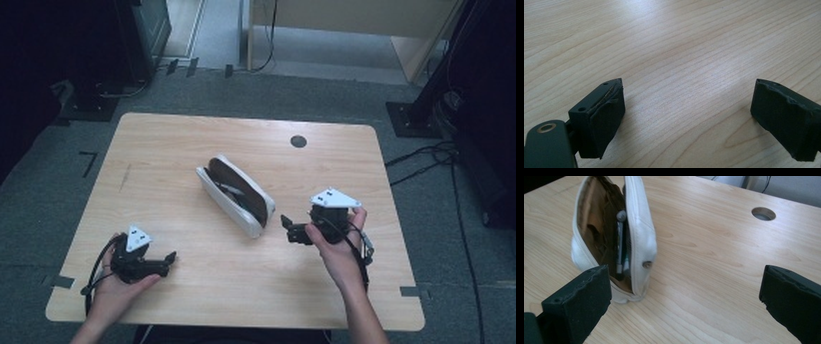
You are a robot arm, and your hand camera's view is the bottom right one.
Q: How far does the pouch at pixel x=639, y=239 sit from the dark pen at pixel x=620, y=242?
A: 89 mm
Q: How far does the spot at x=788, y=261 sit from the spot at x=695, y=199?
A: 234 mm
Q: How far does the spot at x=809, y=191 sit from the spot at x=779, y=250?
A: 1839 mm
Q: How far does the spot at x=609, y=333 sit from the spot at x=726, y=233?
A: 256 mm
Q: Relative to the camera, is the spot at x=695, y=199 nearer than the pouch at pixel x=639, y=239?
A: nope
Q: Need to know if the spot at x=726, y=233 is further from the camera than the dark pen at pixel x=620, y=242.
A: yep
